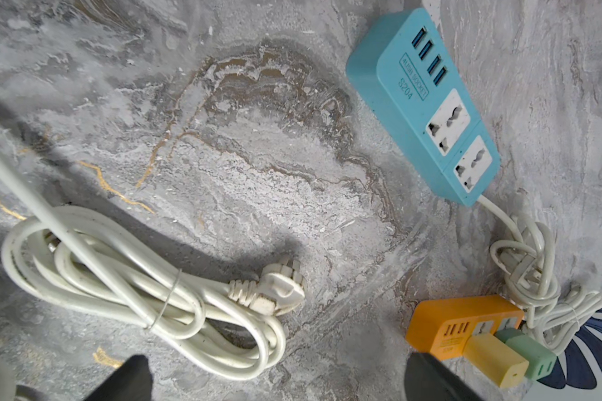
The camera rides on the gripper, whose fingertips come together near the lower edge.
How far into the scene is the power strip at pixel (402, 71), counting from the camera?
Approx. 0.189 metres.
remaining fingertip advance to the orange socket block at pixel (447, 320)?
Approx. 0.155 metres.
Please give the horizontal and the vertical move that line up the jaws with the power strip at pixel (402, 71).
0.074 metres to the right / 0.071 metres up.
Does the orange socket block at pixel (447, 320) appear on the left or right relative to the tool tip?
Right.
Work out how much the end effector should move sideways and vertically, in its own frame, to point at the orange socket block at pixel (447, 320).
0.162 metres to the right / 0.143 metres down.
